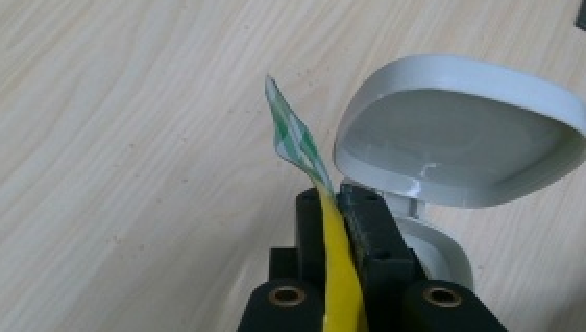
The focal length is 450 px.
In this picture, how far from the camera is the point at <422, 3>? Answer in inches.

About 14.1 in

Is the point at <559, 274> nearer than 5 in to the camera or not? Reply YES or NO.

NO

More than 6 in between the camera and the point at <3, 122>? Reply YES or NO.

YES

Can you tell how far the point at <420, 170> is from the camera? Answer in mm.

About 177 mm

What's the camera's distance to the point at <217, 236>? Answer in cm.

About 27.6 cm

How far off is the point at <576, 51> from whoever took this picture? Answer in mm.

About 368 mm

